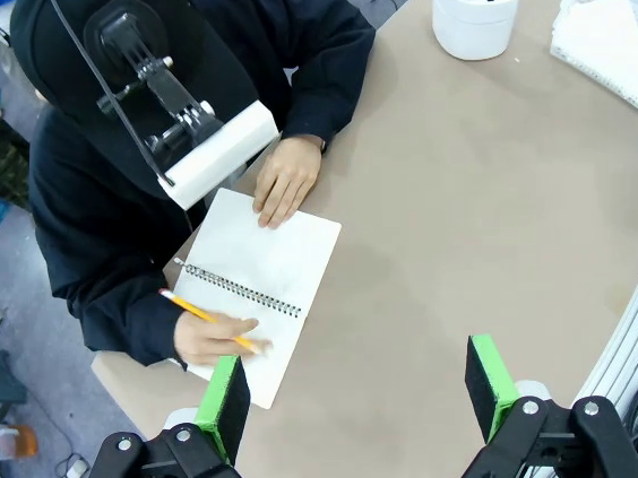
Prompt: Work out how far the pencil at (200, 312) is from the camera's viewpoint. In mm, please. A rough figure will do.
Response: 527 mm.

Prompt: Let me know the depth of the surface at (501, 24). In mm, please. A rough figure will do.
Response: 537 mm.

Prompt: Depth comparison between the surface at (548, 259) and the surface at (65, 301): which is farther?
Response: The surface at (65, 301).

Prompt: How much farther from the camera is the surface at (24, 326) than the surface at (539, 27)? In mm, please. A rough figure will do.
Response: 997 mm.

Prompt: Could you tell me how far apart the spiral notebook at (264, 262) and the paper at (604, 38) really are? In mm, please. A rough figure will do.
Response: 738 mm.

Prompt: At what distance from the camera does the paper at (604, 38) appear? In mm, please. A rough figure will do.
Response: 566 mm.

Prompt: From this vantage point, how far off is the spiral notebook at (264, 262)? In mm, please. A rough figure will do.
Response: 584 mm.

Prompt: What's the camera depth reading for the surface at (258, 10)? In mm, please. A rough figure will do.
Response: 535 mm.

